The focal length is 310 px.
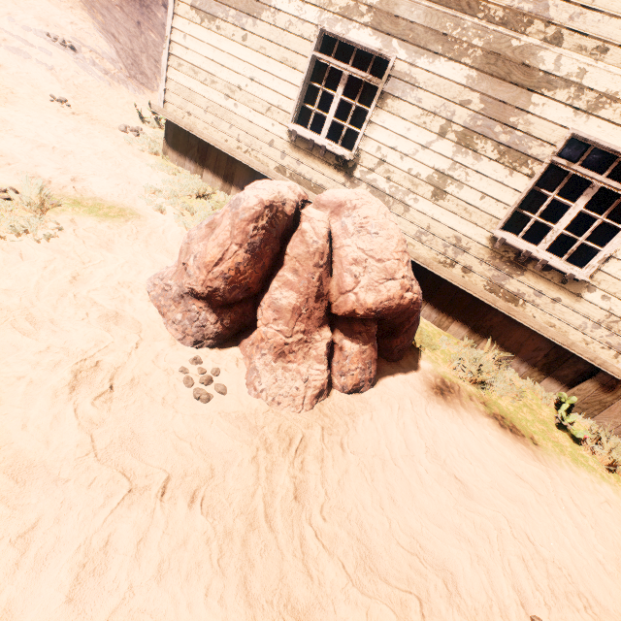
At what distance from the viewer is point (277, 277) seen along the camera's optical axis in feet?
10.7

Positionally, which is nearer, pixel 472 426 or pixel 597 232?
pixel 472 426

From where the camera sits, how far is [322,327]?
3.45 meters

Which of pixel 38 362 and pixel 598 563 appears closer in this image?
pixel 38 362

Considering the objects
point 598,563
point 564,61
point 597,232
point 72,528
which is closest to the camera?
point 72,528

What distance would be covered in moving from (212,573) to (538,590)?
2.68 meters

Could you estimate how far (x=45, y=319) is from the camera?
2852 millimetres

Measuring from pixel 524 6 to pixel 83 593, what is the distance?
22.6ft

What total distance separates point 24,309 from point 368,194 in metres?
3.79

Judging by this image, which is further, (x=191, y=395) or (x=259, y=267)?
(x=259, y=267)

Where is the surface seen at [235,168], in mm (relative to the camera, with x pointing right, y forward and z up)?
(-1626, 6715, 3074)

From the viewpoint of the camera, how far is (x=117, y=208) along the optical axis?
4.88 m

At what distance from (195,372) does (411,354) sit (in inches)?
126

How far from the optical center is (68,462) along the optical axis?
2.07 m

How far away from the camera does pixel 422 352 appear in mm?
4895

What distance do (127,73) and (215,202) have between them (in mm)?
9862

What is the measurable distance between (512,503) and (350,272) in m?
2.93

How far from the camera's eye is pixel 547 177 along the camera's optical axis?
14.5 feet

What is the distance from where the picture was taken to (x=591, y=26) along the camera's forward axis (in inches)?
144

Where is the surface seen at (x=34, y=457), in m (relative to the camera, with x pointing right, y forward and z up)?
(-1.79, 2.02, -0.95)

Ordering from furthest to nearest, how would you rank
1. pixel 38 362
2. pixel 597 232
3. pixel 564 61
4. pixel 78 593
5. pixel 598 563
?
pixel 597 232
pixel 564 61
pixel 598 563
pixel 38 362
pixel 78 593

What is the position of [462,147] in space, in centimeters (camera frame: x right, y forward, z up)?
(227, 464, 244)

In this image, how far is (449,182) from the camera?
192 inches
